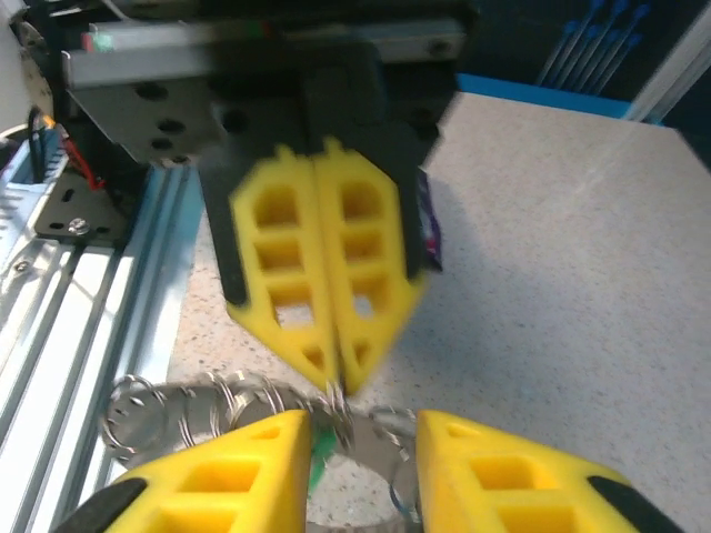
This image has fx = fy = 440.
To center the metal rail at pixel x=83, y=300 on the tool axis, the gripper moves 8 in to the left and 4 in down.
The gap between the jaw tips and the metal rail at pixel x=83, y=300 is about 12 in.
